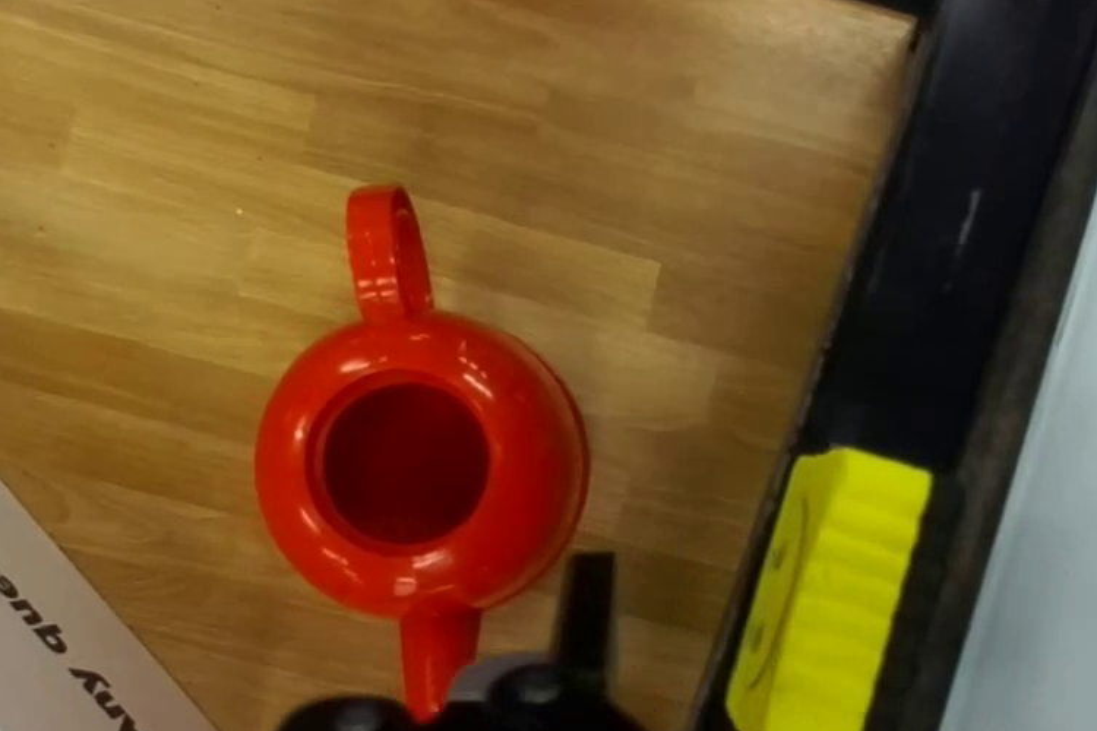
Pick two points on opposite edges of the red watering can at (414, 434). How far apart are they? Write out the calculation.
Real size ~ 10.0 cm
Edges: (277, 549), (523, 345)
Size in the image = sqrt((523 - 277)**2 + (549 - 345)**2) = 320 px
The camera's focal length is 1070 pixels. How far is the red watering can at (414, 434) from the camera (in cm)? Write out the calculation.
Distance = focal length * real size / size in the image = 1070 * 10.0 / 320 = 33.4 cm
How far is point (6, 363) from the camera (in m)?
0.407
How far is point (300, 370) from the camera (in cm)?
33.8
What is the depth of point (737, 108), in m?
0.426
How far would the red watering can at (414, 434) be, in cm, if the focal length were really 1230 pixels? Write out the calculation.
Distance = focal length * real size / size in the image = 1230 * 10.0 / 320 = 38.4 cm
